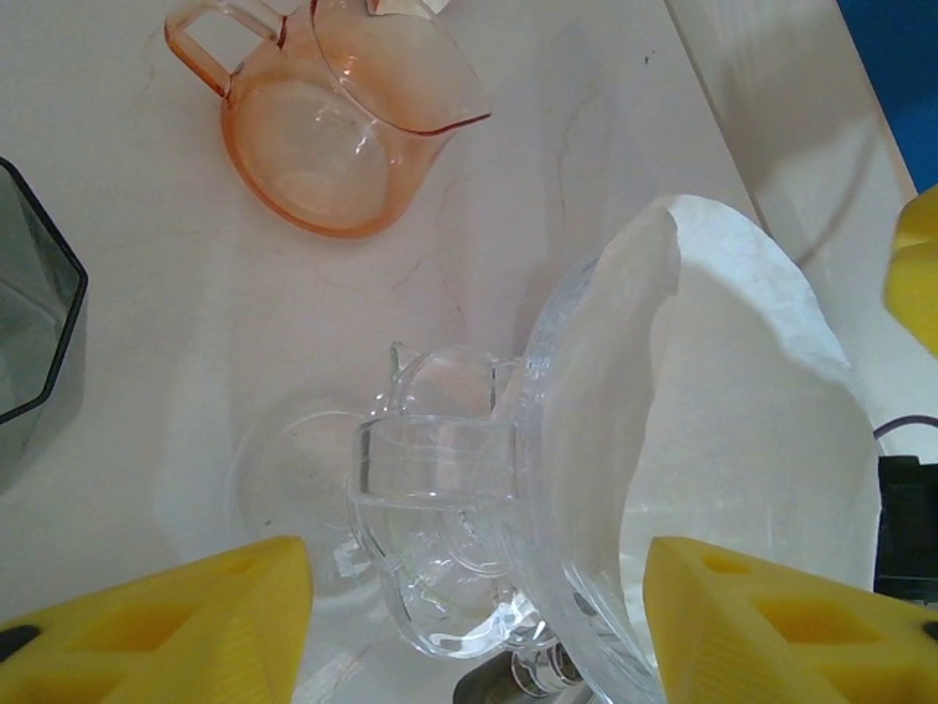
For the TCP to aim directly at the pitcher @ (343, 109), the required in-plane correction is 2.9 inches to the left and 2.2 inches up.
